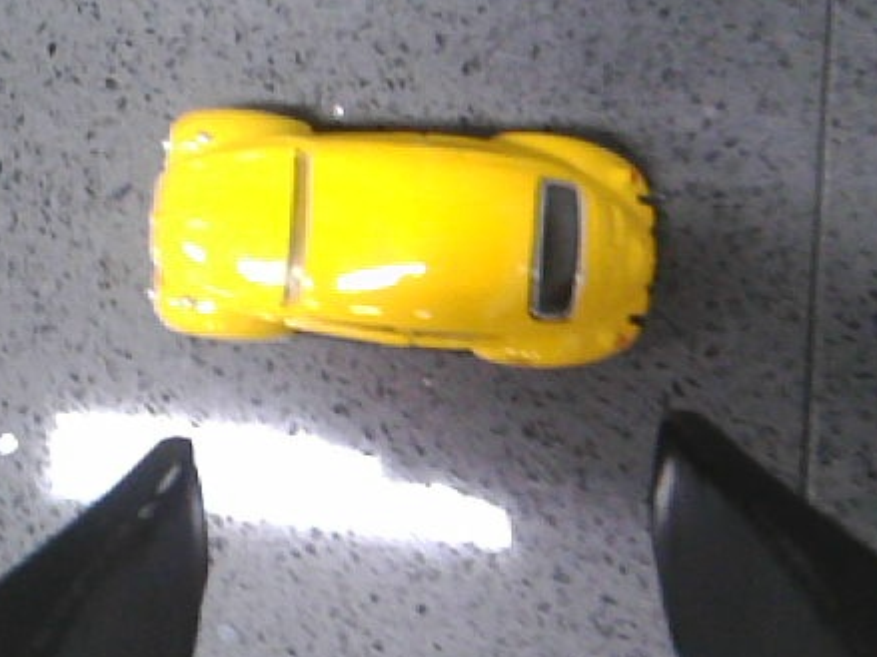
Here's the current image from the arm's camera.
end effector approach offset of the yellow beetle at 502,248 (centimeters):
7
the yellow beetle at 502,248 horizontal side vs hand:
right
